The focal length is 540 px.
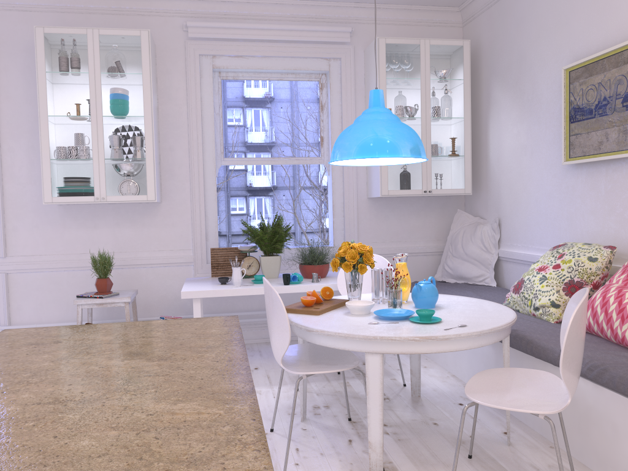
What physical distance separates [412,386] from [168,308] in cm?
230

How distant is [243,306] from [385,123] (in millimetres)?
2429

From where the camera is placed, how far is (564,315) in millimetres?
2208

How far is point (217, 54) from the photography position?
4616 mm

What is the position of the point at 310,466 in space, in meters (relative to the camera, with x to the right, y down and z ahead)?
(-0.02, 1.04, 2.45)

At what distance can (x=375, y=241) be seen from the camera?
16.2 feet

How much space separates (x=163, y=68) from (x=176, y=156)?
0.74m

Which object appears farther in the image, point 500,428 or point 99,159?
point 99,159

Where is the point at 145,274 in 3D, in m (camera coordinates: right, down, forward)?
(-1.42, 0.33, 4.59)

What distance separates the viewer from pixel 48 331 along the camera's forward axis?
1492mm

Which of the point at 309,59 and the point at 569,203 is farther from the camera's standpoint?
the point at 309,59

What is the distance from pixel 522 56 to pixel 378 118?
5.89ft

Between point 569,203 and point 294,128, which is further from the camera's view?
point 294,128

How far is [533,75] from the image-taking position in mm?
3937

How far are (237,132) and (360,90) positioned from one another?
1156mm

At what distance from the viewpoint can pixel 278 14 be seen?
4.68 metres

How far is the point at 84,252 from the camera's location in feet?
14.8

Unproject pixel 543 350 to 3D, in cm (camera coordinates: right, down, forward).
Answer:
(110, 55, 262)

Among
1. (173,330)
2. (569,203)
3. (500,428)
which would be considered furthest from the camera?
(569,203)

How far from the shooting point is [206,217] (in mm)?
4696

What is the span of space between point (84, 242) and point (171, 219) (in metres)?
0.72

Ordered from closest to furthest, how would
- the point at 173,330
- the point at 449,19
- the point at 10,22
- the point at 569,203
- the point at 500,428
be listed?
the point at 173,330
the point at 500,428
the point at 569,203
the point at 10,22
the point at 449,19

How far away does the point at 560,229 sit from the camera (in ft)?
12.1
